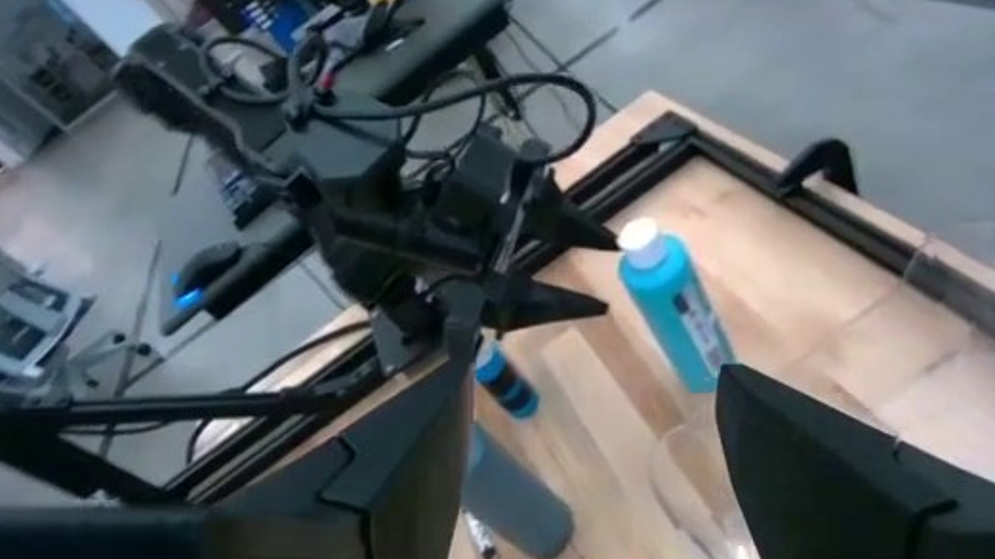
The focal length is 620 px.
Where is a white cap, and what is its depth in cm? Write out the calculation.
Location: (641, 241)
Edge pixels: (631, 221), (653, 266)
Size in pixels = √((653 - 631)² + (266 - 221)²) = 50 px
Physical size ≈ 3.4 cm
Distance = focal length · physical size / size in pixels = 620 · 3.4 / 50 = 42.2 cm
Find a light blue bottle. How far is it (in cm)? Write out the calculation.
Location: (658, 275)
Edge pixels: (646, 319), (704, 290)
Size in pixels = √((704 - 646)² + (319 - 290)²) = 65 px
Physical size ≈ 4.5 cm
Distance = focal length · physical size / size in pixels = 620 · 4.5 / 65 = 42.9 cm
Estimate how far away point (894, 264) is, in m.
0.48
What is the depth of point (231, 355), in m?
2.69
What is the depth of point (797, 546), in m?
0.08
